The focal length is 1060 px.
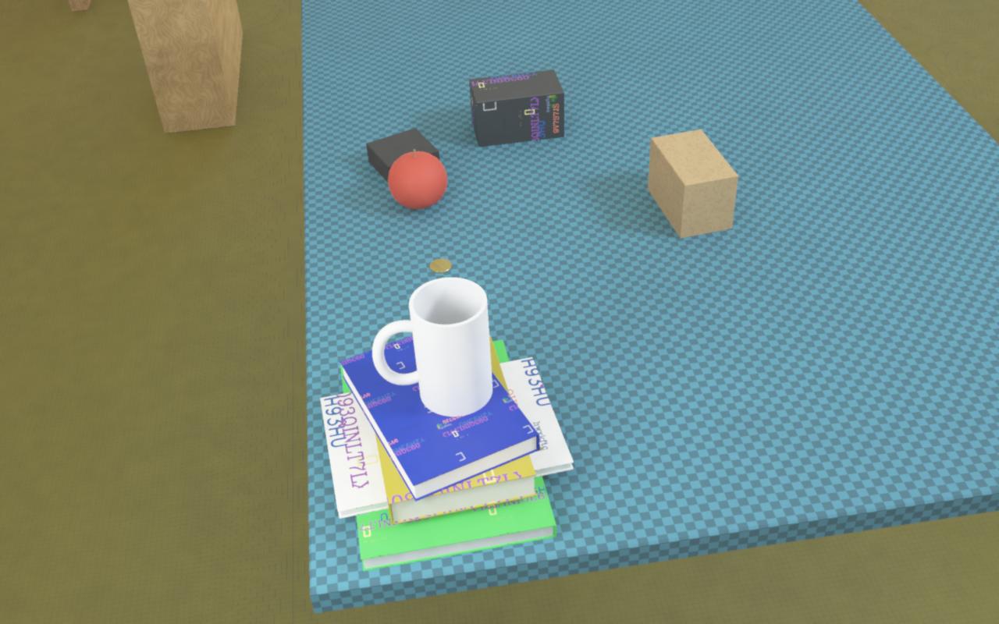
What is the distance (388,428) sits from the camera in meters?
0.931

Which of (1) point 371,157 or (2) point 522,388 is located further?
(1) point 371,157

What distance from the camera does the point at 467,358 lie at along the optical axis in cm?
89.9

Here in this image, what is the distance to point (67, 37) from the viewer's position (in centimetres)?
369.3

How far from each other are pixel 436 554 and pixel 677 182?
538 millimetres

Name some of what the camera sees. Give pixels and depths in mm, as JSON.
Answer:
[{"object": "book", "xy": [431, 435], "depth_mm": 923}]

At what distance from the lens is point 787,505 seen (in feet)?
3.091

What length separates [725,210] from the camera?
4.067ft

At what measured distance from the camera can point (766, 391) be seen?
41.40 inches

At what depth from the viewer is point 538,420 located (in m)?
0.997

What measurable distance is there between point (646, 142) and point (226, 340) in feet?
4.382

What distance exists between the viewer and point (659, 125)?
1448mm

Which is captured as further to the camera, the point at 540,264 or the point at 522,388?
the point at 540,264

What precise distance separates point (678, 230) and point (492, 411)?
0.419 m

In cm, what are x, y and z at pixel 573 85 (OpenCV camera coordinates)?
(10.7, -32.9, 154.5)

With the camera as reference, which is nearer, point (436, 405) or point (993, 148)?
point (436, 405)

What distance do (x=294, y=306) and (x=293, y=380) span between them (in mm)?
257

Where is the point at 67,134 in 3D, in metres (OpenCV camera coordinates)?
(-1.291, -0.531, 3.180)
